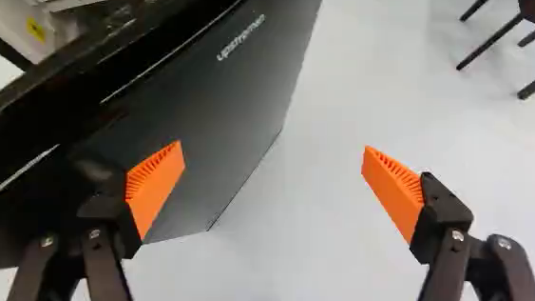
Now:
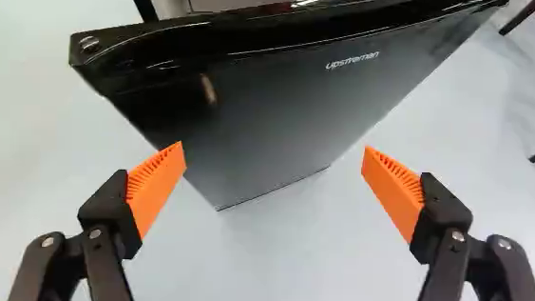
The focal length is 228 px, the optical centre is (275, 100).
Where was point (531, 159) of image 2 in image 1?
[457, 67]
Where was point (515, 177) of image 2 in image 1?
[445, 86]
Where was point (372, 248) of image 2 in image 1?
[337, 185]
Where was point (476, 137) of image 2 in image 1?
[407, 61]
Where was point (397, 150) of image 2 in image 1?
[341, 93]
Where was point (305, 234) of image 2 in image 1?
[274, 195]
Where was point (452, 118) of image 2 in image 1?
[384, 50]
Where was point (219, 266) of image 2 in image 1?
[199, 252]
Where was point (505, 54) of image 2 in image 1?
out of view
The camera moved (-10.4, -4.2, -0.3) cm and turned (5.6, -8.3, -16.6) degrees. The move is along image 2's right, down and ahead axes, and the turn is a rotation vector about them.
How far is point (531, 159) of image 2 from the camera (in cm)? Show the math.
In image 1: (457, 67)
Lens distortion: too large to triangulate
Estimated depth: about 105.6 cm
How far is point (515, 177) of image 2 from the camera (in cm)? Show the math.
In image 1: (445, 86)
Lens distortion: too large to triangulate
Estimated depth: about 100.4 cm
